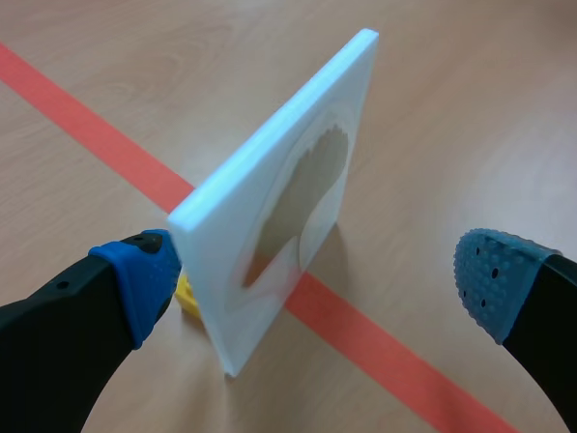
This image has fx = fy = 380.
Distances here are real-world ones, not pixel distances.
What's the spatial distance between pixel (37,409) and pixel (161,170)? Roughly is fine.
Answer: 15 centimetres
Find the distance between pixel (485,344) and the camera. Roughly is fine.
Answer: 16 centimetres
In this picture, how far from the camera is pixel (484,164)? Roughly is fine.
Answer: 21 centimetres
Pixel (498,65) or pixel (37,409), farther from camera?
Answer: pixel (498,65)
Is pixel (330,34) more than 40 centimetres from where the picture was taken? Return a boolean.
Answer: false
